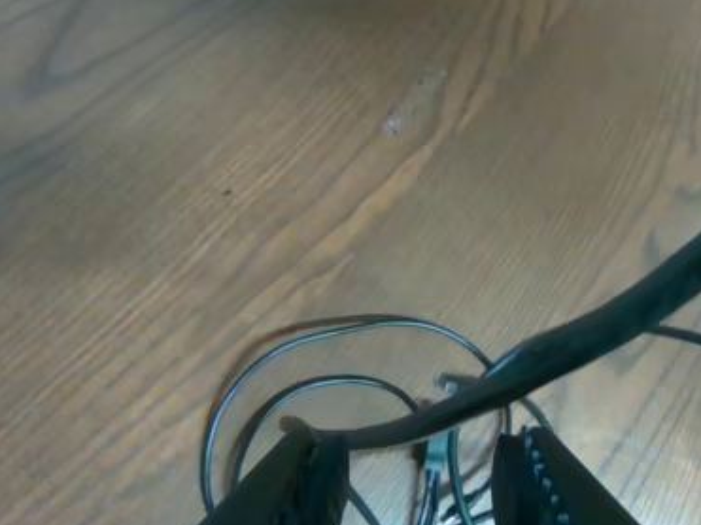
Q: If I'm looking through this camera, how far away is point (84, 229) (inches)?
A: 16.7in.
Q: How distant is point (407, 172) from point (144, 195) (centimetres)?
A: 19.0cm.
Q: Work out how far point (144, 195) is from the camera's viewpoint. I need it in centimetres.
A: 43.9cm.
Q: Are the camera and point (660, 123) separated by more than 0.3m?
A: Yes.
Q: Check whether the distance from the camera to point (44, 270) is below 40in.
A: Yes.
